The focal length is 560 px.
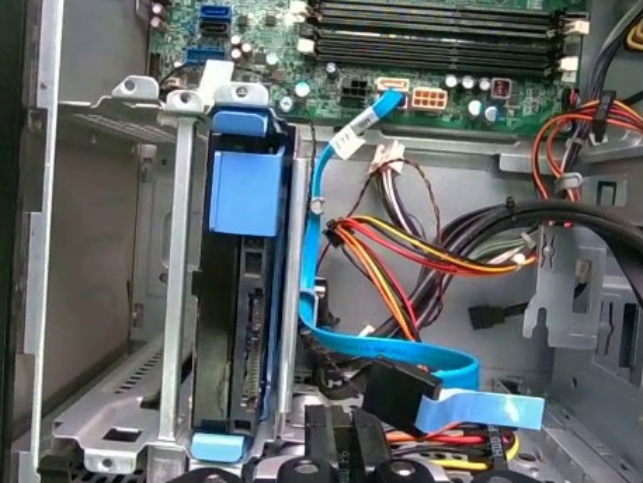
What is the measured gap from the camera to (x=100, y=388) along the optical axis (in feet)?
0.757

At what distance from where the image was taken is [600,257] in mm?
277

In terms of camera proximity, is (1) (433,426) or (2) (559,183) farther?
(2) (559,183)

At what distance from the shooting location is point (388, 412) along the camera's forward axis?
0.127 meters

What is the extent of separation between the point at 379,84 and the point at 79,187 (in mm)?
165

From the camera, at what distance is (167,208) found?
33.1 cm

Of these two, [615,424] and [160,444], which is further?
[615,424]

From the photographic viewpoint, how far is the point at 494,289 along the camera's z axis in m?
0.335

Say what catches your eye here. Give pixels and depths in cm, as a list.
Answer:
- disk (244,298): 18.4 cm

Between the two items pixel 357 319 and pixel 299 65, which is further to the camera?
pixel 357 319

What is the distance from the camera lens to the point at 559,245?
0.906 feet

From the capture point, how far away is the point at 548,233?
27.6 centimetres

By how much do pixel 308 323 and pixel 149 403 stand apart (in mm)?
73

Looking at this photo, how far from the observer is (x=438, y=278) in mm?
277

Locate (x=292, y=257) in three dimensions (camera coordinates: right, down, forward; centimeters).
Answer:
(-1.0, 0.5, 18.8)

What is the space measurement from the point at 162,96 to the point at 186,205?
154mm

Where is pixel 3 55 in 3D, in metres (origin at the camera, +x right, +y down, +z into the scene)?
(-0.094, -0.055, 0.157)

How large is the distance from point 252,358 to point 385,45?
197 millimetres
